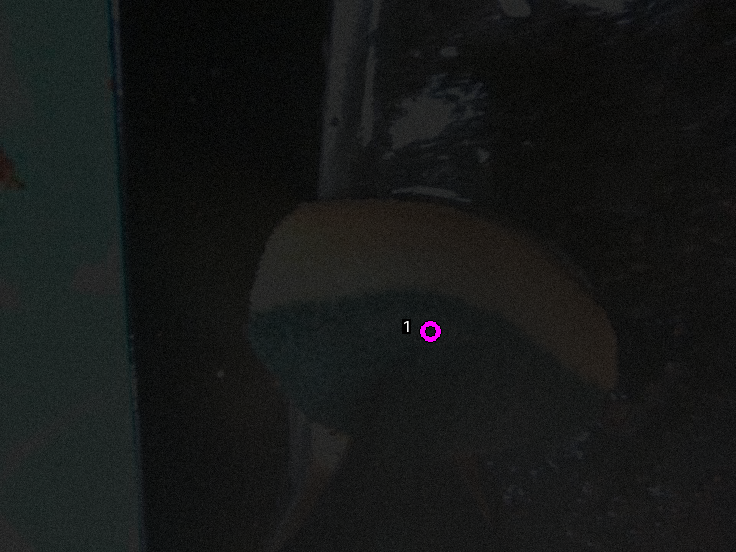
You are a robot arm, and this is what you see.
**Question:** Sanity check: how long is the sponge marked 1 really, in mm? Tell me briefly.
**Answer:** About 59 millimetres.

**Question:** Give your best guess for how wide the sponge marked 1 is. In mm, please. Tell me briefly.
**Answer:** 41 millimetres, roughly.

